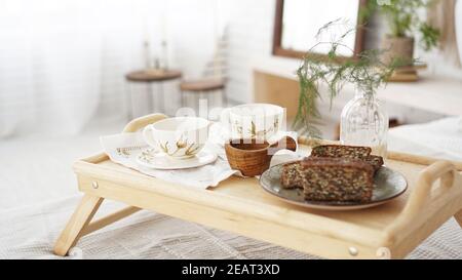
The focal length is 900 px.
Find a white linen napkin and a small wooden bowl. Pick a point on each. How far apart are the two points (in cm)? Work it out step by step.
White linen napkin: at (190, 175), depth ≈ 156.4 cm
Small wooden bowl: at (254, 154), depth ≈ 154.1 cm
Offset in the image plane ≈ 11.6 cm
Depth offset = 156.4 − 154.1 = 2.3 cm
Total distance = √(offset in the image plane² + depth offset²) = √(11.6² + 2.3²) = 11.8 cm
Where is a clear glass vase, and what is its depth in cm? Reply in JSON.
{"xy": [364, 123], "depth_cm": 164.7}
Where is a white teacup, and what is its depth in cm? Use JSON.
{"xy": [178, 135], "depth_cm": 160.3}
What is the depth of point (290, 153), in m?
1.641
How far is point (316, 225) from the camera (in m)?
1.357
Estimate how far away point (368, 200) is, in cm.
138.7
